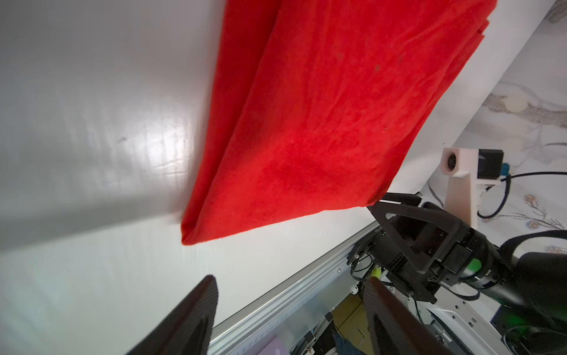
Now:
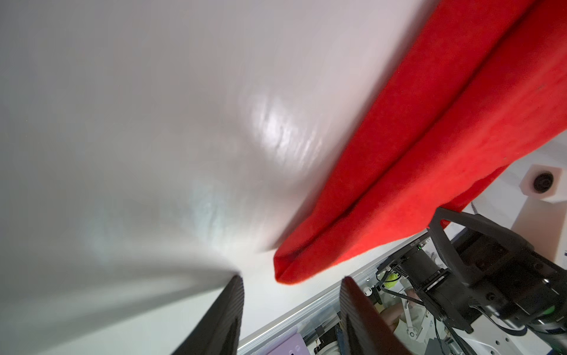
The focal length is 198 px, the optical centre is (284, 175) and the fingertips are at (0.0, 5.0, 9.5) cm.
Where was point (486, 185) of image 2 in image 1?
[399, 161]
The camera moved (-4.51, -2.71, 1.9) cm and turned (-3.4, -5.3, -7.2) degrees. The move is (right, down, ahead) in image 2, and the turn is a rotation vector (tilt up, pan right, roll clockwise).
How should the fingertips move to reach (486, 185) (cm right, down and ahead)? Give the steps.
Same point in image 1: (399, 161)
Lens distortion: small
Corrected for the turn = (399, 161) rotated by (3.4, 5.3, 7.2) degrees = (427, 165)
Parallax in x = 427 - 486 = -59 px
Pixels from centre = 427 - 284 = 143 px
Depth = (focal length · move right - pixels from centre · move ahead) / parallax = (198 · (-4.51) - 143 · 1.9) / (-59) = (-892.98 - 271.7) / (-59) = -1164.68 / (-59) = 19.7 cm
Right of the camera = (x - centre x) · depth / focal length = (486 - 284) · 19.7 / 198 = 20.1 cm
Down from the camera = (y - centre y) · depth / focal length = (185 - 175) · 19.7 / 198 = 1.0 cm
From the fingertips = (right, down, depth) - fingertips = (20.1, 1.0, 19.7) - (0.0, 5.0, 9.5) = (20.1, -4.0, 10.2) cm
If I closed now, would that point be between the fingertips? no
